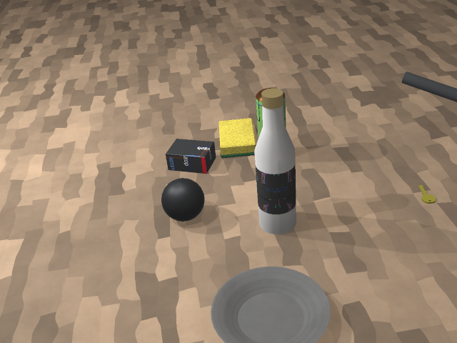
Operator: From the camera, how far is the sponge at (237,138)? (Unit: centimetres) No need to be exact. Leave out the unit.
Robot: 106
Operator: Of the plate at (270,307) and the box at (191,156), which is a longer way from the camera?
Robot: box
Operator: Where along the depth axis is the bottle at (275,168), counting from the camera? (Unit: centimetres) No need to be exact. Leave out the unit.
Robot: 78
Operator: What distance is the spot at (318,303) from the camera at? (Unit: centimetres) No need to be exact. Leave out the unit.
Robot: 71
Operator: camera distance: the spot at (378,138) less than the spot at (275,208)? Answer yes or no.
Robot: No.
Operator: Please estimate how far the box at (191,156) lies from the spot at (378,138). (Unit: centimetres) No need to be exact. Leave out the unit.
Robot: 37
Operator: Please report the distance between the lens and the spot at (285,214). (Unit: centimetres) No need to be exact. Leave out the unit.
Robot: 83
